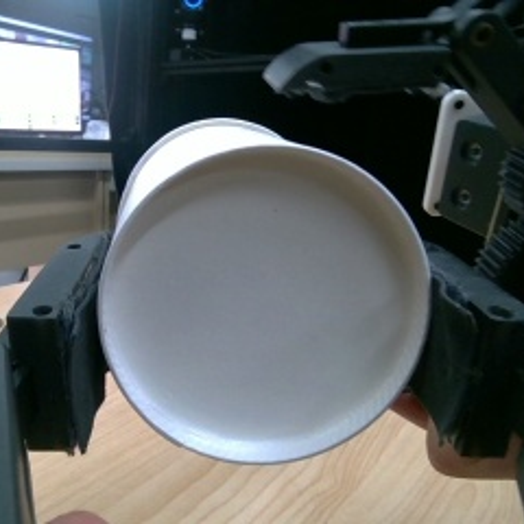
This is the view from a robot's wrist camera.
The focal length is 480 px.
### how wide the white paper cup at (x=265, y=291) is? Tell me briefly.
Looks like 0.058 meters.

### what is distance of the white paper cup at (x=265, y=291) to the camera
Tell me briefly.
Roughly 0.086 meters from the viewpoint.

